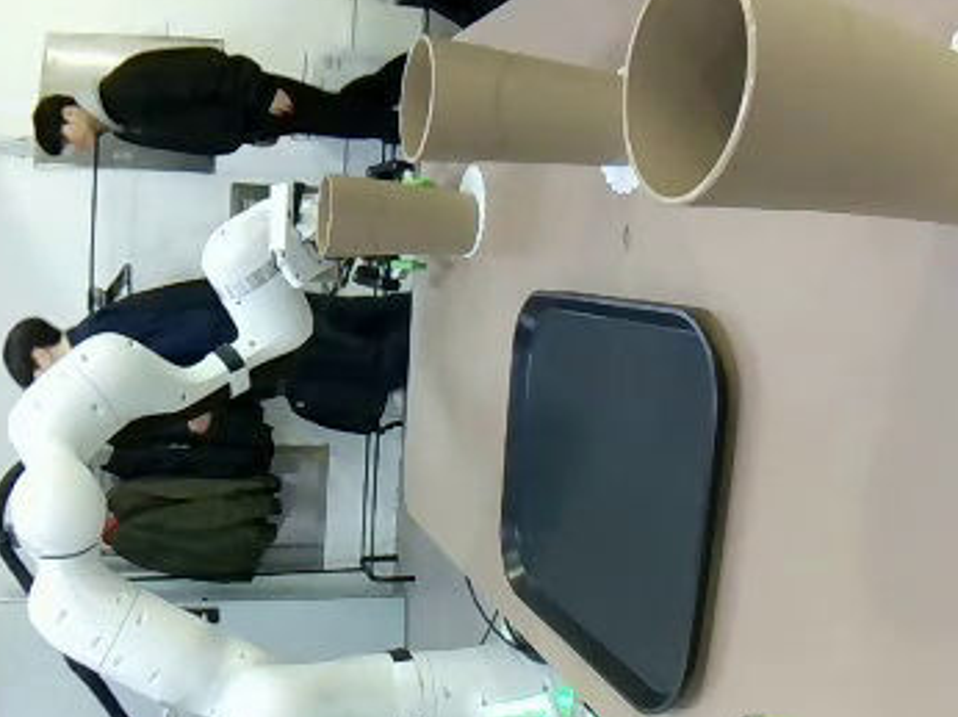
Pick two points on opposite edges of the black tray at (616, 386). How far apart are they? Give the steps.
Actual size ≈ 26.7 cm
Edge pixels: (602, 674), (623, 304)
Size in pixels = √((623 − 602)² + (674 − 304)²) = 371 px
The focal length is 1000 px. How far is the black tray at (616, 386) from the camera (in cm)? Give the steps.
Depth = focal length × actual size ÷ size in pixels = 1000 × 26.7 ÷ 371 = 72.0 cm
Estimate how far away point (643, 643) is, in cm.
66.5
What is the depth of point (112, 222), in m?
4.087
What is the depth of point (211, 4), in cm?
392.0
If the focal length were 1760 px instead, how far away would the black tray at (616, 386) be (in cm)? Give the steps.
Depth = focal length × actual size ÷ size in pixels = 1760 × 26.7 ÷ 371 = 126.7 cm
